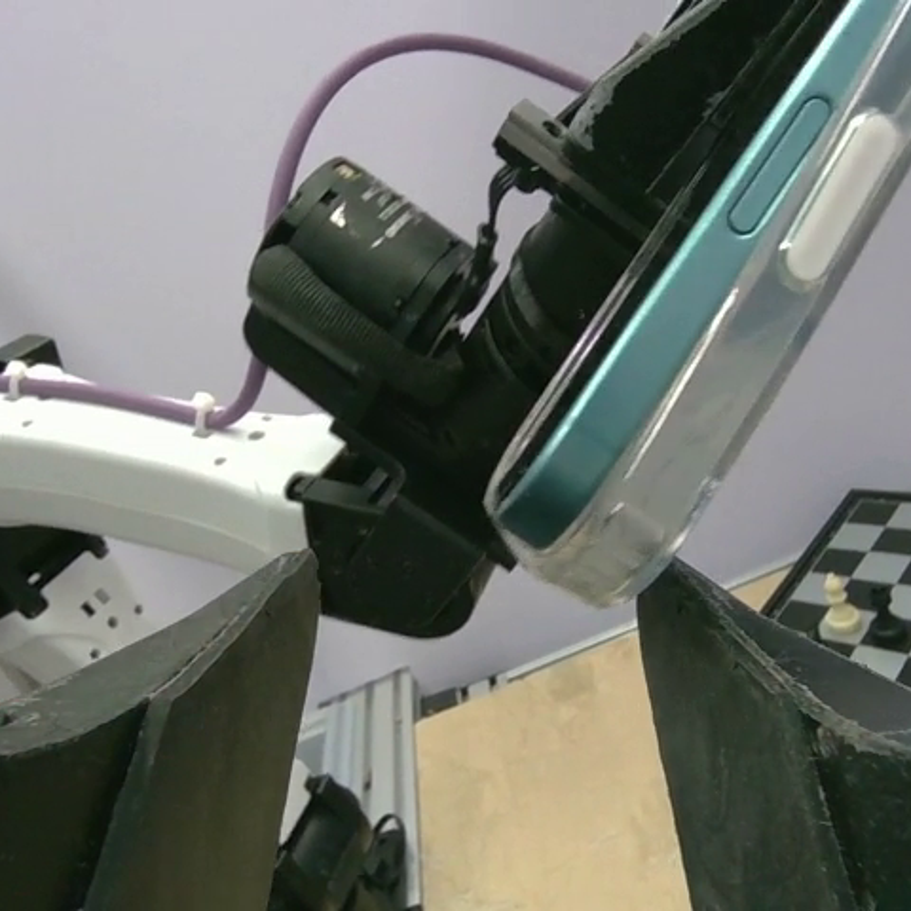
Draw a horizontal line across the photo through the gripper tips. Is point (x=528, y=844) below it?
yes
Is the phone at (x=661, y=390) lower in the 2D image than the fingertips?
no
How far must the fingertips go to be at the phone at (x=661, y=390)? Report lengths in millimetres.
roughly 73 mm
